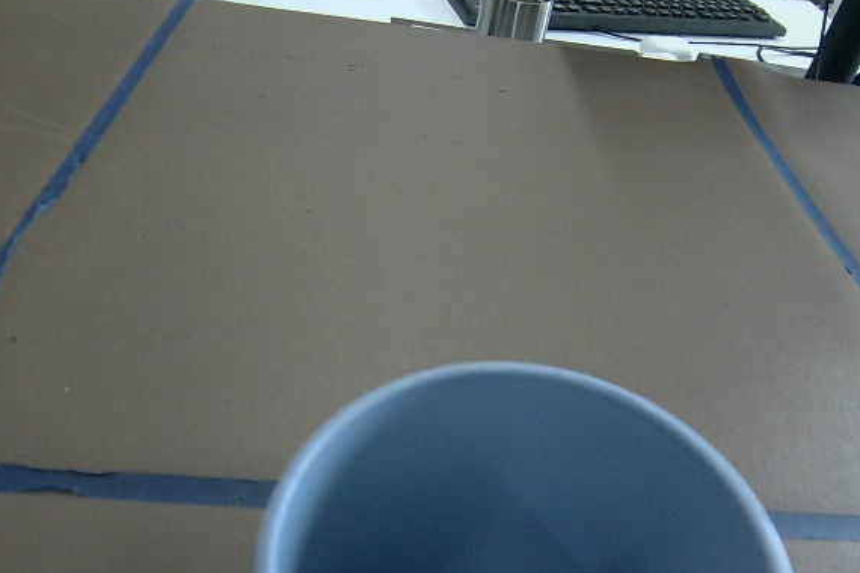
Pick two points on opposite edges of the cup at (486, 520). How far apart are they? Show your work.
Real span ≈ 8.9 cm
Edges: (266, 520), (768, 520)
Apparent span = 768 - 266 = 502 px
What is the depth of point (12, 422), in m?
0.23
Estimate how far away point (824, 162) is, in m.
0.45
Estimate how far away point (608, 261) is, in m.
0.34
